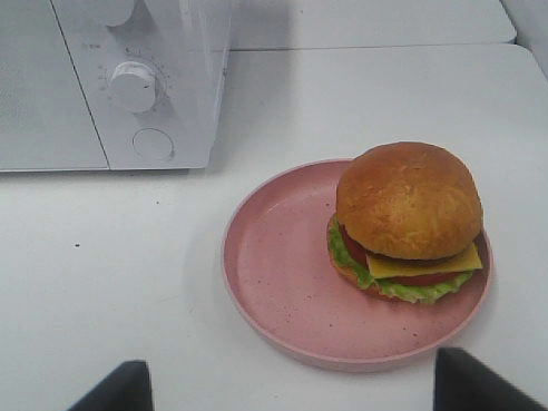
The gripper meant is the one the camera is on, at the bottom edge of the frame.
The arm's lateral step to align the jaws with the burger is 3.4 inches to the right.
The Euclidean distance from the gripper fingertips to the pink plate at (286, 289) is 13.0 inches.
The round button at (153, 144) lies roughly 16.2 inches from the fingertips.
